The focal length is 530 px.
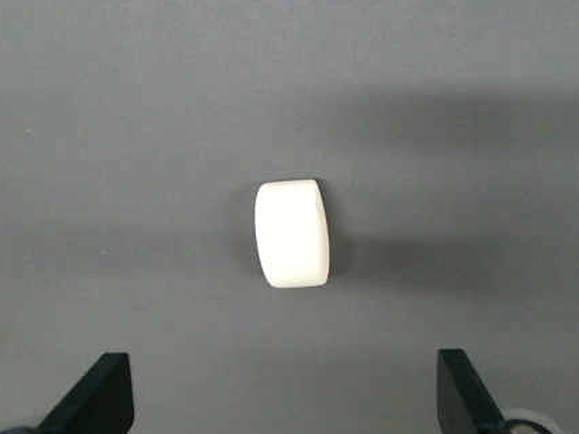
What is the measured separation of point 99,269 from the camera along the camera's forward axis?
0.347 m

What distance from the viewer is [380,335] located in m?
0.337

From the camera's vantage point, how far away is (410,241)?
0.310 metres

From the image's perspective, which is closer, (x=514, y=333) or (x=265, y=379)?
(x=514, y=333)

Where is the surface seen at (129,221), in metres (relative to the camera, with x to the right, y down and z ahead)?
(-0.099, 0.002, 0.331)

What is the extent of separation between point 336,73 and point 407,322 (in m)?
0.161

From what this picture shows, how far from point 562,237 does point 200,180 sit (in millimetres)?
214

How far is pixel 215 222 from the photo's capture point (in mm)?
323

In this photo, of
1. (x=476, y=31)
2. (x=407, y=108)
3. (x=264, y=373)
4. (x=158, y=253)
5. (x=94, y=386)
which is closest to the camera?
(x=94, y=386)

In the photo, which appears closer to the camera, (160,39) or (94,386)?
(94,386)

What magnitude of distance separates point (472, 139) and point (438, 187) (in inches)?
1.28

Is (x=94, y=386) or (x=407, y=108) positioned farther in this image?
(x=407, y=108)

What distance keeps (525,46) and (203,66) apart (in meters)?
0.172

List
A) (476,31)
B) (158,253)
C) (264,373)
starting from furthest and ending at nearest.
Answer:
(264,373) → (158,253) → (476,31)

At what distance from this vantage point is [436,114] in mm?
279

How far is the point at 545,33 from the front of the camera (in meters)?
0.256

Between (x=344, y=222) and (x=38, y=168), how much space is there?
0.189 meters

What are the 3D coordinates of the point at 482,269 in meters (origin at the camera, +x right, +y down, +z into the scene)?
(0.116, 0.032, 0.310)

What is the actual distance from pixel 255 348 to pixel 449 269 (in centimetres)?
13.7

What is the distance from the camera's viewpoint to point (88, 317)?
36.2cm

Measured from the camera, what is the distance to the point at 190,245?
33.1cm

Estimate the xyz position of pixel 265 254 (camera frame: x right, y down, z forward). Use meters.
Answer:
(-0.012, 0.020, 0.288)

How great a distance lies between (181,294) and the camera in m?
0.345
